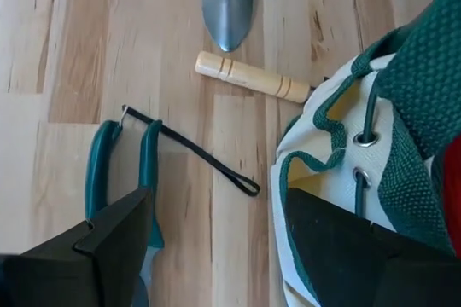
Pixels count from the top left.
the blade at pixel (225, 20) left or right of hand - right
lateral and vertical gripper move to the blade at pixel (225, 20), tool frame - right 1.5 cm; up 8.4 cm
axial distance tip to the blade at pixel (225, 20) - 16.8 cm
